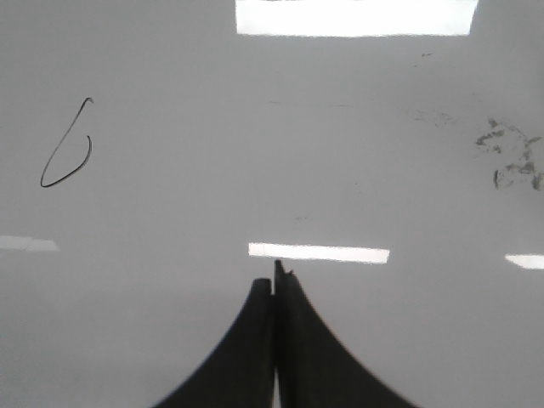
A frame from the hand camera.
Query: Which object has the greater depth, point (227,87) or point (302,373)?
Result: point (227,87)
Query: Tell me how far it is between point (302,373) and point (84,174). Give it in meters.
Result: 0.328
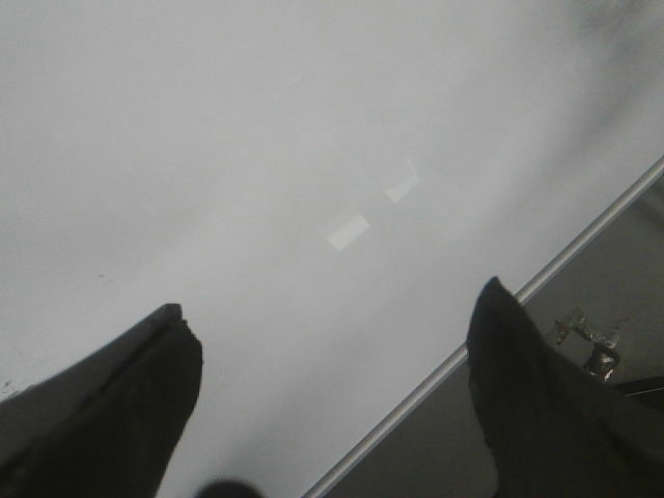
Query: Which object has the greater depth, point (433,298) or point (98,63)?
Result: point (433,298)
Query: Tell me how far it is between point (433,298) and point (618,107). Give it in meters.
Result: 0.218
